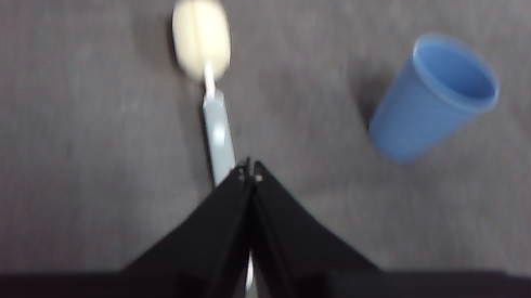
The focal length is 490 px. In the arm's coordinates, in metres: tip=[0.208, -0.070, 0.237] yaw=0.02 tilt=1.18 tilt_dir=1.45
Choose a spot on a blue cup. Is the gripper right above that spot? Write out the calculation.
Blue cup: pixel (440, 93)
Where the gripper would land: below the picture
Error right in the picture ~ 0.204 m
Error up in the picture ~ 0.204 m
Picture right, in the arm's axes = (cos(yaw), sin(yaw)) = (cos(0.02), sin(0.02)) = (1.000, 0.020)
Picture up, in the arm's axes = (-sin(yaw), cos(yaw)) = (-0.020, 1.000)
Move = error right * picture right + error up * picture up = 0.204 * (1.000, 0.020) + 0.204 * (-0.020, 1.000) = (0.200, 0.208) m
Target = tip + move = (0.208, -0.070) + (0.200, 0.208) = (0.408, 0.138) m
Distance to move = sqrt(0.200**2 + 0.208**2) = 0.289 m
Lined up (within 0.02 m)? 0.289 >= 0.02, so no
